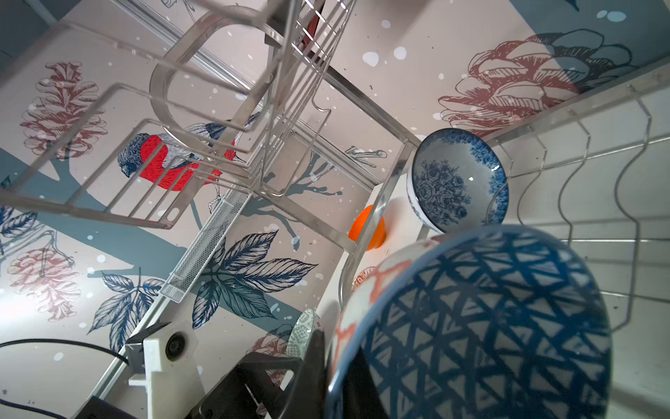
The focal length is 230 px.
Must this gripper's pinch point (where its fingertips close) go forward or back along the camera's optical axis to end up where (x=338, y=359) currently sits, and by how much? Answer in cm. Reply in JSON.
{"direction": "back", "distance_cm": 2.7}

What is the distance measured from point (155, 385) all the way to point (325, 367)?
210mm

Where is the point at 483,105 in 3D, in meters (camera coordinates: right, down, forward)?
(0.267, -0.167, 0.418)

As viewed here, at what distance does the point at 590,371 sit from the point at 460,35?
15.99 inches

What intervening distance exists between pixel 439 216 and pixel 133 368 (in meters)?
0.34

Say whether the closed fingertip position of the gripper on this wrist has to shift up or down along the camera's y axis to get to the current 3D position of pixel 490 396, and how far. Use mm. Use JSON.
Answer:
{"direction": "down", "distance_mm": 37}

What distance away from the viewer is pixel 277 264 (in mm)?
717

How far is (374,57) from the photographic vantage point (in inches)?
17.88

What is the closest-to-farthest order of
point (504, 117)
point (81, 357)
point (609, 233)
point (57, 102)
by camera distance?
point (609, 233)
point (504, 117)
point (81, 357)
point (57, 102)

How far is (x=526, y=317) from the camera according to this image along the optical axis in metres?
0.11

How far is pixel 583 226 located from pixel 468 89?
0.915ft

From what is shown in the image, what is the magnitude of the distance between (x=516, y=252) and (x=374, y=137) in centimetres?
58.3

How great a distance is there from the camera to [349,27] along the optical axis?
43.0 cm

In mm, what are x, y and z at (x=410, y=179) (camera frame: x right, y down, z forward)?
(80, -26, 245)

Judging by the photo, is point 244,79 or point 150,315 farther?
point 244,79

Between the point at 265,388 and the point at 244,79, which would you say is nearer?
the point at 265,388

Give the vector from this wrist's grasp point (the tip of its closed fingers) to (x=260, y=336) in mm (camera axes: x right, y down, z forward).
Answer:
(-211, 301, 584)

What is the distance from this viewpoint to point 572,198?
0.25 meters

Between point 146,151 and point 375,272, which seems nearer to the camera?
point 375,272

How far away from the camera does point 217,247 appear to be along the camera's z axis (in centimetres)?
63.2

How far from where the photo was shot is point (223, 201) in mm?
645

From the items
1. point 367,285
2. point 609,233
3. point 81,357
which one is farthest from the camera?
point 81,357

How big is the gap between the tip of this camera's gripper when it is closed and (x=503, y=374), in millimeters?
90

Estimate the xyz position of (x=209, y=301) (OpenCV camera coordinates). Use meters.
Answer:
(-0.344, 0.247, 0.648)

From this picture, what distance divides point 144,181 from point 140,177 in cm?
1.5

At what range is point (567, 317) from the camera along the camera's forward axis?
0.345 ft

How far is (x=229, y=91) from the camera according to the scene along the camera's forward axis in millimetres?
721
